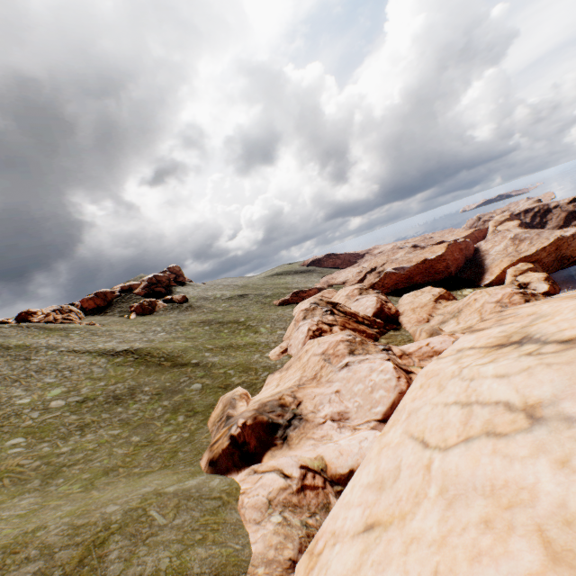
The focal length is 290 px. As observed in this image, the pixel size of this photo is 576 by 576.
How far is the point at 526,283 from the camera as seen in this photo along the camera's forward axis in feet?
183

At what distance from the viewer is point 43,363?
1446 inches

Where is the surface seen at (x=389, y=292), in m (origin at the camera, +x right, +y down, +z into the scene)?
(25.29, 1.01, 71.94)

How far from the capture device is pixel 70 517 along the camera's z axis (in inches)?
530

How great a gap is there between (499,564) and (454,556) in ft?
1.28

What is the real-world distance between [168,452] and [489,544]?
994 inches

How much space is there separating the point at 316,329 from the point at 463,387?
35.9 m

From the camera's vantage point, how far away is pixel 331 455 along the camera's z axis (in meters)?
17.8

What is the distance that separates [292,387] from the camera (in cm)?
2662

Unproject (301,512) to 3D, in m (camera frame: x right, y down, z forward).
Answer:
(0.71, 11.42, 14.65)

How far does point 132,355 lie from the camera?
130 ft

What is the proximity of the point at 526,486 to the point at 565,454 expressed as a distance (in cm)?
41

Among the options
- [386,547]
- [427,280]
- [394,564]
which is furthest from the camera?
[427,280]

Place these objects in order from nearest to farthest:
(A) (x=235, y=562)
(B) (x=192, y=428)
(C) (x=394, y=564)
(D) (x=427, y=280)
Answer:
(C) (x=394, y=564) → (A) (x=235, y=562) → (B) (x=192, y=428) → (D) (x=427, y=280)

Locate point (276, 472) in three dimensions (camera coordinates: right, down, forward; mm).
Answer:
(-658, 10764, 16844)

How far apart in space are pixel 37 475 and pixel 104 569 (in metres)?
12.6

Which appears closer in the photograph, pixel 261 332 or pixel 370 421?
pixel 370 421

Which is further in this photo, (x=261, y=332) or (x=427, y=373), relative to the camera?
(x=261, y=332)

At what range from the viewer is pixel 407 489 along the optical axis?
339 centimetres

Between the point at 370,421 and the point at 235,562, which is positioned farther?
the point at 370,421

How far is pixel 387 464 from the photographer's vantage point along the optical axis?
13.2ft

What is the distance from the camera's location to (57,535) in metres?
12.3

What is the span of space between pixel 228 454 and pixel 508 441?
2066 cm
